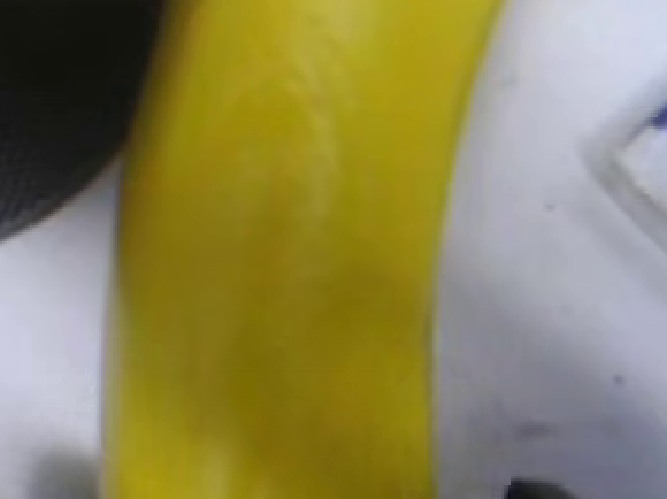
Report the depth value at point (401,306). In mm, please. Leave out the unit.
112
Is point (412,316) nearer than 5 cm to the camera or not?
Nope.
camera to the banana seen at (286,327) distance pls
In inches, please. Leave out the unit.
4.1
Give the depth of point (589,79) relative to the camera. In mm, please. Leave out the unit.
147
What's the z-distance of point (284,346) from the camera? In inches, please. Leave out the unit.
4.1
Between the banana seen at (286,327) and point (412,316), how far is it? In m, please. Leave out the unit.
0.015
